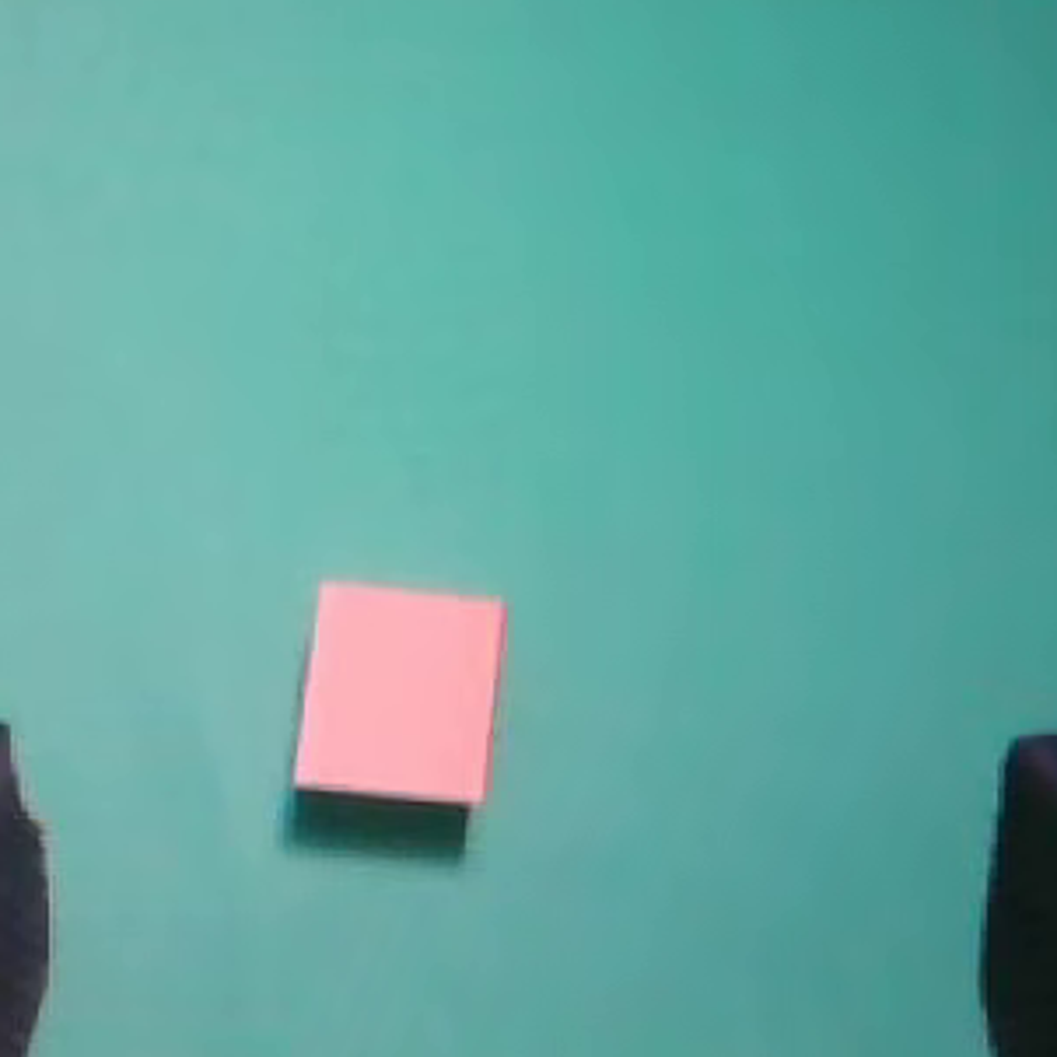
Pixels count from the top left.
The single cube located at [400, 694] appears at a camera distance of 264 mm.
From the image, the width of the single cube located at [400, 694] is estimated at 29 mm.
